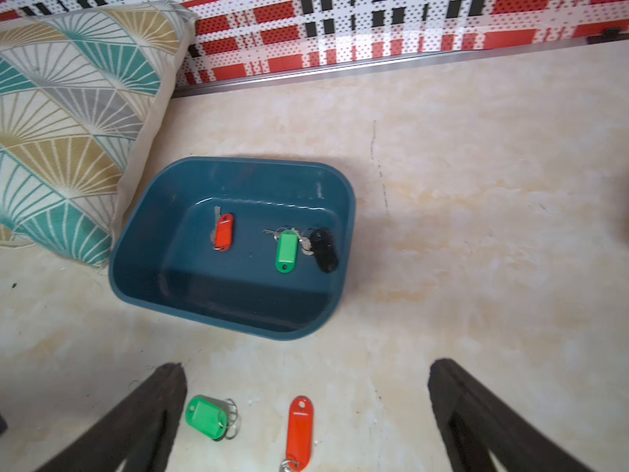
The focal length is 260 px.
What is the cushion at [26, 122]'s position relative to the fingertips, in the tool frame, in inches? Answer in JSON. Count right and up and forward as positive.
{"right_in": -11.7, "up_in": 2.3, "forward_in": 9.2}

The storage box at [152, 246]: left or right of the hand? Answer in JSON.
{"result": "left"}

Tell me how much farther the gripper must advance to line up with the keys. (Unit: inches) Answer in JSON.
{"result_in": 7.9}

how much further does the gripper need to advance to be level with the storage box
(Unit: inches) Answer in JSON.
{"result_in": 8.4}

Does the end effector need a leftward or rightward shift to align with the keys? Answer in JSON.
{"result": "left"}

